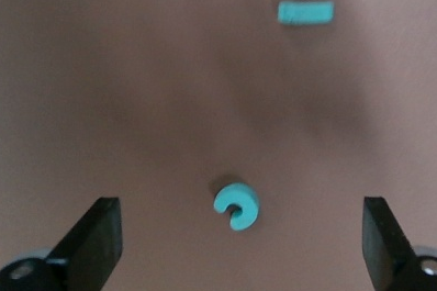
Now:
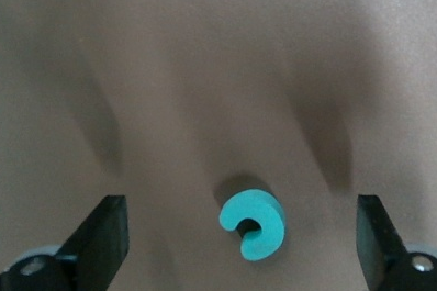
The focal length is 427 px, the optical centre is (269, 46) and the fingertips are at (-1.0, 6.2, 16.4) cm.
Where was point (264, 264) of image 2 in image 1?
[245, 231]
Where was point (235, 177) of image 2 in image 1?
[222, 176]
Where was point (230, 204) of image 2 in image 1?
[220, 195]
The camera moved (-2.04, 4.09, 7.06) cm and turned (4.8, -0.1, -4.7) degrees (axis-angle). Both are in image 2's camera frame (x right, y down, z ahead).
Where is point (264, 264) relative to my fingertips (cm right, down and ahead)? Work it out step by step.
Match in image 1: (245, 231)
Lens distortion: small
Corrected for the turn = (245, 231) rotated by (-4.8, 0.1, 4.7) degrees = (228, 272)
Disparity in x = 228 - 264 = -36 px
Pixels from centre = 228 - 269 = -41 px
Depth = (focal length × move right - pixels from centre × move ahead) / disparity = (427 × (-2.04) - (-41) × 7.06) / (-36) = (-871.08 - (-289.46)) / (-36) = -581.62 / (-36) = 16.2 cm
Right of the camera = (x - centre x) × depth / focal length = (264 - 269) × 16.2 / 427 = -0.2 cm
Down from the camera = (y - centre y) × depth / focal length = (264 - 46) × 16.2 / 427 = 8.3 cm
Offset = (right, down, depth) - fingertips = (-0.2, 8.3, 16.2) - (-1.0, 6.2, 16.4) = (0.8, 2.1, -0.2) cm
Would the fingertips close on that exact spot? no
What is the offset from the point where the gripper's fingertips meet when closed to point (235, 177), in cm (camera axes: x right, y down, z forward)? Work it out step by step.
Match in image 1: (222, 176)
Lens distortion: small
Corrected for the turn = (222, 176) rotated by (-4.8, 0.1, 4.7) degrees = (209, 212)
Disparity in y = 212 - 177 = 35 px
Pixels from centre = 212 - 46 = 166 px
Depth = (focal length × move down - pixels from centre × move ahead) / disparity = (427 × 4.09 - 166 × 7.06) / 35 = (1746.43 - 1171.96) / 35 = 574.47 / 35 = 16.4 cm
Right of the camera = (x - centre x) × depth / focal length = (235 - 269) × 16.4 / 427 = -1.3 cm
Down from the camera = (y - centre y) × depth / focal length = (177 - 46) × 16.4 / 427 = 5.0 cm
Offset = (right, down, depth) - fingertips = (-1.3, 5.0, 16.4) - (-1.0, 6.2, 16.4) = (-0.3, -1.2, 0.0) cm
Would the fingertips close on that exact spot? maybe
